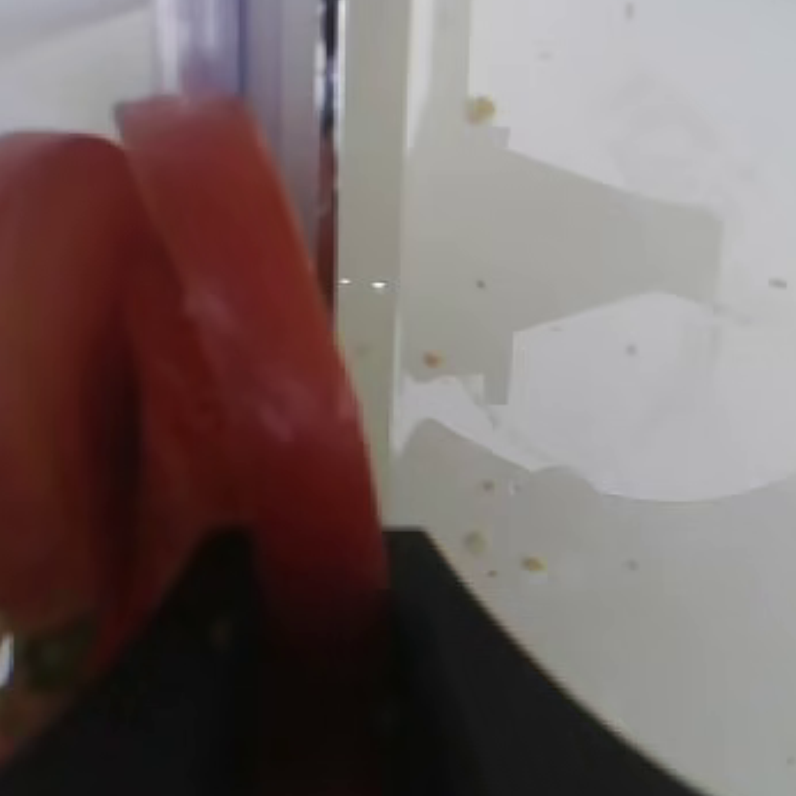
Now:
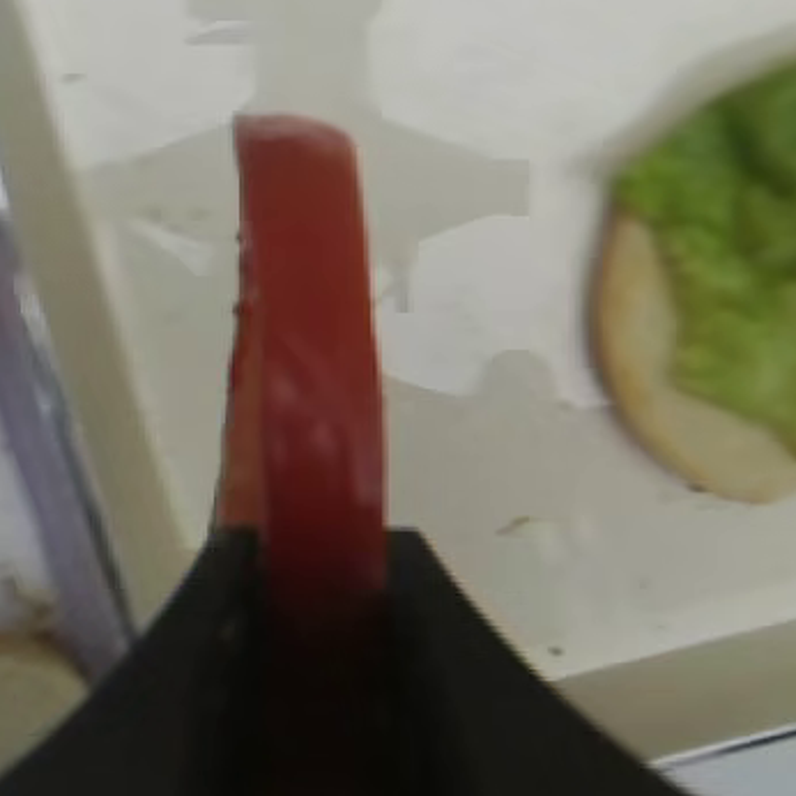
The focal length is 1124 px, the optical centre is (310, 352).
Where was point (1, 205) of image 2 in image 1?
hidden
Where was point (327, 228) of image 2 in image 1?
moved
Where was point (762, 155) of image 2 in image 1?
out of view
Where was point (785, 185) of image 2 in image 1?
out of view
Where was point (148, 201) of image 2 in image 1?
[483, 530]
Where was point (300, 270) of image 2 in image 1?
moved
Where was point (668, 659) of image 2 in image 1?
out of view
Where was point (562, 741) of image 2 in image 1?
on the gripper
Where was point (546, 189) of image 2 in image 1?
out of view
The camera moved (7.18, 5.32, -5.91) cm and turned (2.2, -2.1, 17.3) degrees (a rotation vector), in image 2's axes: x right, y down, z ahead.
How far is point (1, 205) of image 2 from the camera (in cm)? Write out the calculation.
Same point in image 1: hidden, so can't triangulate
Depth by eye ≈ 21.6 cm
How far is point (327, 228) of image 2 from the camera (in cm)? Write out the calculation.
Same point in image 1: it moved, so can't triangulate
Depth by eye ≈ 10.7 cm
